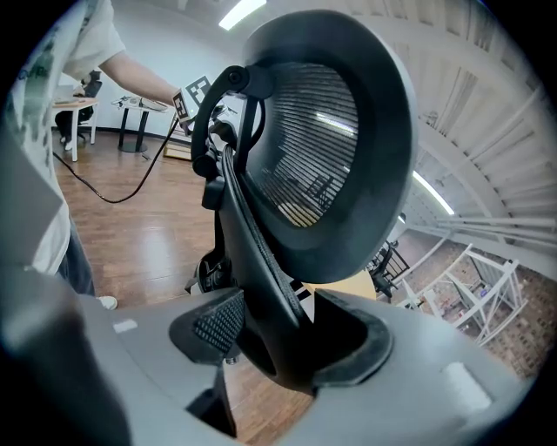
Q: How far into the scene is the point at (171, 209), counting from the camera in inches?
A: Looks like 49.8 inches.
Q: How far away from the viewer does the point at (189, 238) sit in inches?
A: Roughly 46.5 inches from the viewpoint.
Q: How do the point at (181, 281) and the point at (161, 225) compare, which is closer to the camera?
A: the point at (181, 281)
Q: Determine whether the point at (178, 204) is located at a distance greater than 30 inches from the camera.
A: yes
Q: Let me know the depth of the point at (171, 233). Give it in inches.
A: Its depth is about 42.8 inches.
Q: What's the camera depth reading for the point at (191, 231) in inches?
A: 49.2 inches.
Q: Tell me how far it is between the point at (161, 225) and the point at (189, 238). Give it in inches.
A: Roughly 12.7 inches.
